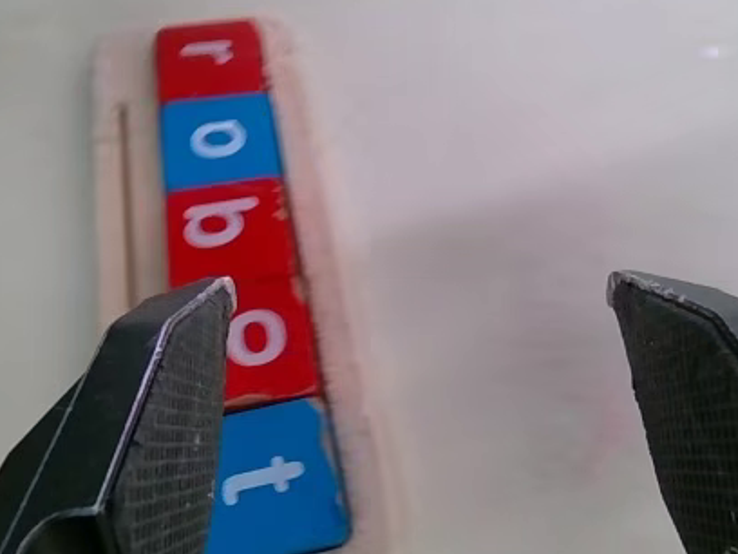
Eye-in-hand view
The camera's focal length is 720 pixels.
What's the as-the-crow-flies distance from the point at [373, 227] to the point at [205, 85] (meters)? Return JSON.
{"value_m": 0.067}
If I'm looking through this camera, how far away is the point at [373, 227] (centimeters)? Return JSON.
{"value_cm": 19.8}
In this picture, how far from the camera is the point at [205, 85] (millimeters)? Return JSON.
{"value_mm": 210}
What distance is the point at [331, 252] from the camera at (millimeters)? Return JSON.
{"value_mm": 194}
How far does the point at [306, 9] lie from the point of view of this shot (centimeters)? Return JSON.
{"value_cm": 23.7}
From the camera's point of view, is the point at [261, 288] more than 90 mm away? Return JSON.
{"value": true}
